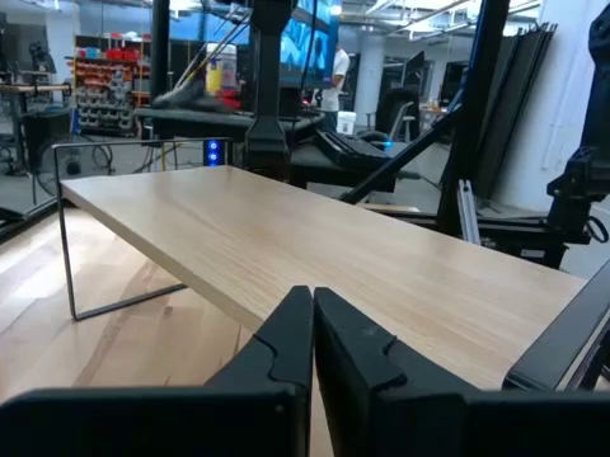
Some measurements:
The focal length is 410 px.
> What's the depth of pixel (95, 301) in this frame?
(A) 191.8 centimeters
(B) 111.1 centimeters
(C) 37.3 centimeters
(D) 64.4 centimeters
(C) 37.3 centimeters
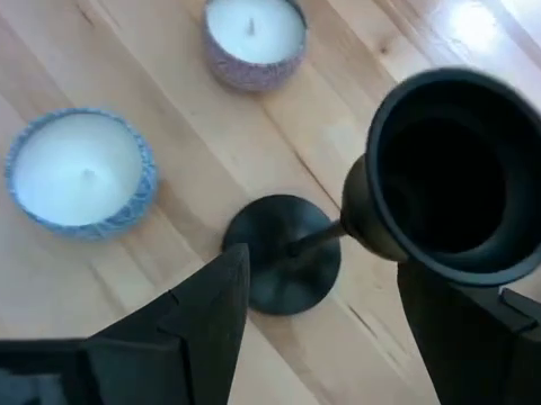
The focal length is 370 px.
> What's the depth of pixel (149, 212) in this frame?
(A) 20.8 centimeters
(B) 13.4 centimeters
(A) 20.8 centimeters
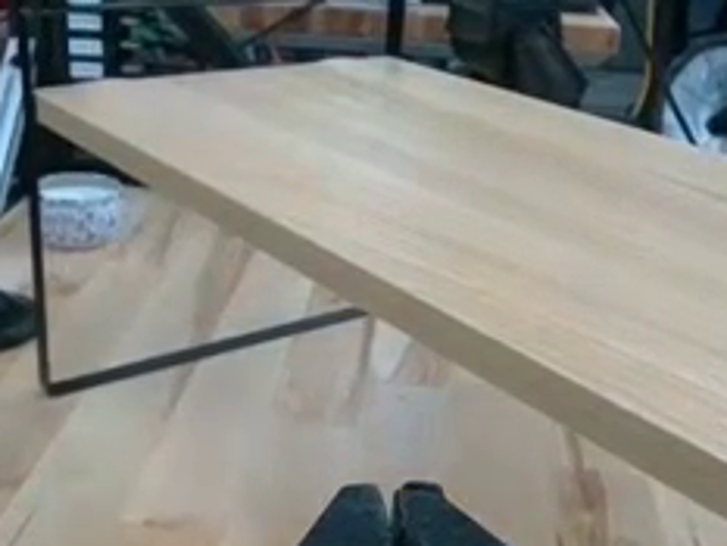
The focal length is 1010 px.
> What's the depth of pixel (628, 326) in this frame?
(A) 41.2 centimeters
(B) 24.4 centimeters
(B) 24.4 centimeters
